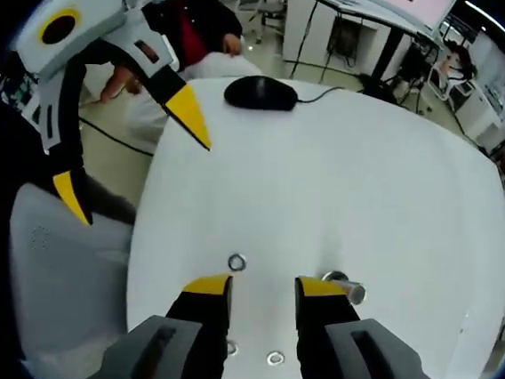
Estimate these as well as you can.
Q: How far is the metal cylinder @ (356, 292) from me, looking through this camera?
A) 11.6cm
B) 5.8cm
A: A
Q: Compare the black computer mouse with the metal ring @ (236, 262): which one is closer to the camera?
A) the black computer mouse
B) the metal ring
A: B
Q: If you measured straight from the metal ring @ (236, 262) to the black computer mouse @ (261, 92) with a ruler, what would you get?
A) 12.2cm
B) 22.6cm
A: B
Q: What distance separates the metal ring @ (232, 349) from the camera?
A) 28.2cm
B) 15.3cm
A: B
